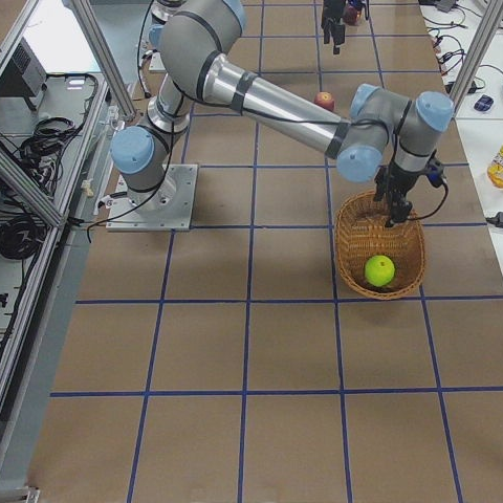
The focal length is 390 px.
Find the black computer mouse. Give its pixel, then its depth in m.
(485, 103), 1.532 m
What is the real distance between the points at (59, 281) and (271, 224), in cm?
140.5
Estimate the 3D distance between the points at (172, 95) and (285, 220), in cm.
46.9
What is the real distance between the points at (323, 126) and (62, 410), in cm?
89.2
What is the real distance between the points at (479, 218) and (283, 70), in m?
0.942
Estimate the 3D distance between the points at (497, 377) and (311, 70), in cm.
126.3
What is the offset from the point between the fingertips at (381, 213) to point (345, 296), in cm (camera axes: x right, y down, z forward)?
-8.6, 22.4, 6.4
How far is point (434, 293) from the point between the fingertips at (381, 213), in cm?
27.9
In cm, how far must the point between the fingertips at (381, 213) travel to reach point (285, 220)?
31.6
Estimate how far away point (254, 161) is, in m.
1.314
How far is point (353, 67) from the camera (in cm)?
156.0
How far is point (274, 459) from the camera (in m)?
0.874
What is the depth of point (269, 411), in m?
0.928
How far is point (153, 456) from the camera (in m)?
0.881
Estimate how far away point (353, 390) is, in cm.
94.9
